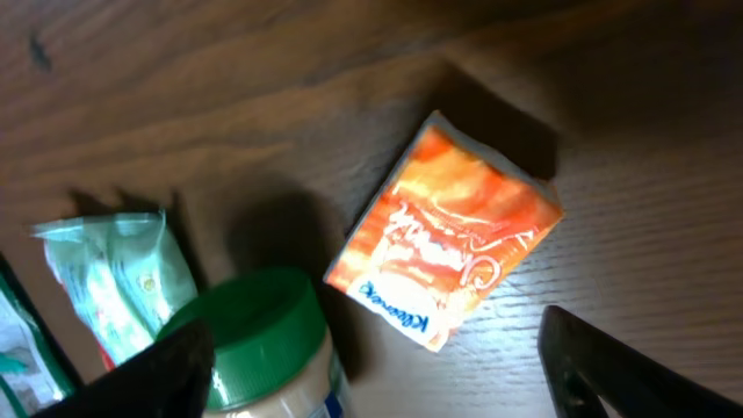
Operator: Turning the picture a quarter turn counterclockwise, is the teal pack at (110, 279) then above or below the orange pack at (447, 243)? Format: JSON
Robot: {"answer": "below"}
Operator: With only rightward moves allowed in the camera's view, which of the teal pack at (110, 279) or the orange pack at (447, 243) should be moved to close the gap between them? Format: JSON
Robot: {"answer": "the teal pack"}
